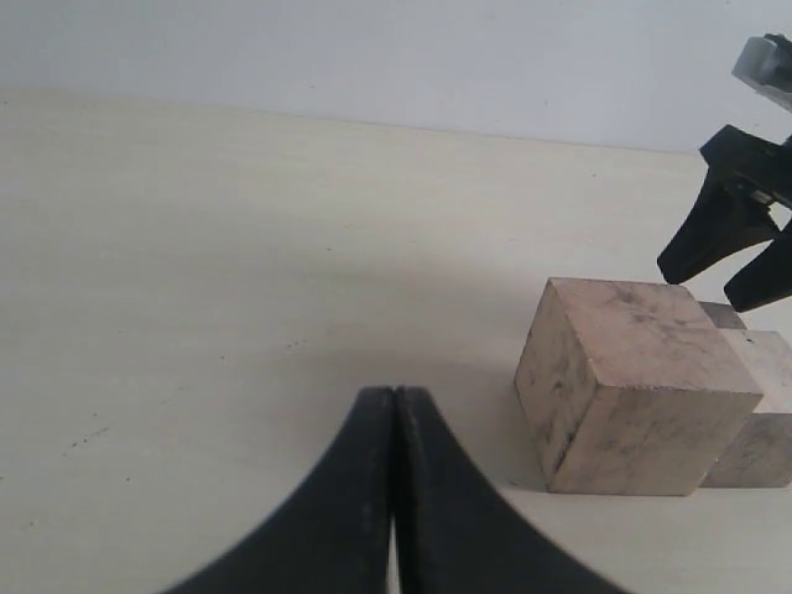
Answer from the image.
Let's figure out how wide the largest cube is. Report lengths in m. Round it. 0.13m.
